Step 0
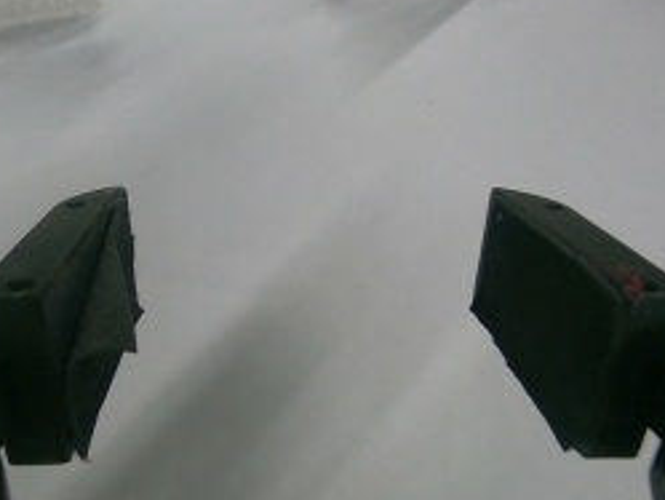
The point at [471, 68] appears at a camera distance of 0.195m.
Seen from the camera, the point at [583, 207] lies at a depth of 0.188m.
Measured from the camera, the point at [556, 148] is 0.194m away.
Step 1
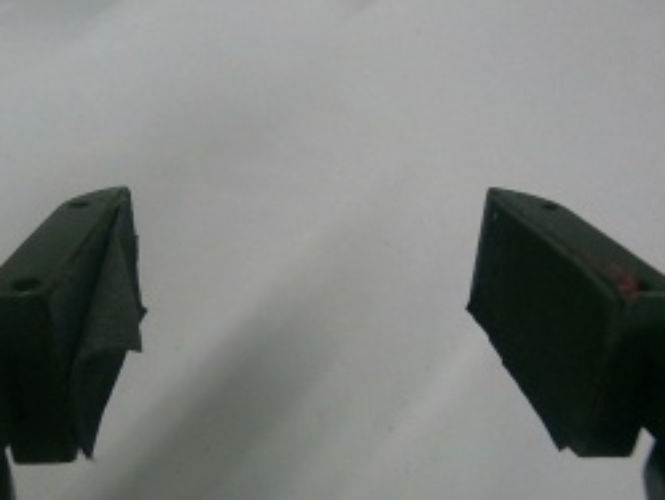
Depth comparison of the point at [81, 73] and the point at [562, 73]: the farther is the point at [562, 73].
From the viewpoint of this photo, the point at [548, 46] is 0.211m away.
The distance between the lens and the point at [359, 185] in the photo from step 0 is 0.168m.
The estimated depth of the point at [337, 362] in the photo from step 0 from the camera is 0.149m.
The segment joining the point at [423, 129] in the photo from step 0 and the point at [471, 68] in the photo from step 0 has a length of 0.032m.
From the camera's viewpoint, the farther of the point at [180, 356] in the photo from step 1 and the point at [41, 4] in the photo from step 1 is the point at [41, 4] in the photo from step 1.
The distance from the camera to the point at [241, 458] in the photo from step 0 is 0.134m.
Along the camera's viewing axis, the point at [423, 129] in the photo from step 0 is 0.182m out.
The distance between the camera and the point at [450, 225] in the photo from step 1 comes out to 0.173m.
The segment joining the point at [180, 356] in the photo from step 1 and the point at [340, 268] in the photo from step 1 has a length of 0.049m.
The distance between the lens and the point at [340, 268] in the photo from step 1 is 0.159m.
